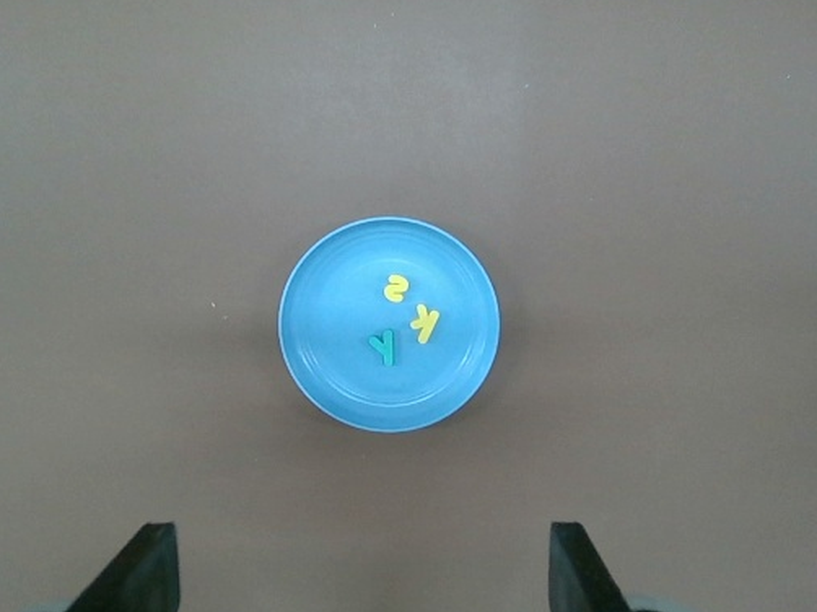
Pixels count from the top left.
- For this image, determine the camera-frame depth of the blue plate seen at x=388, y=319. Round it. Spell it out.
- twenty-three inches
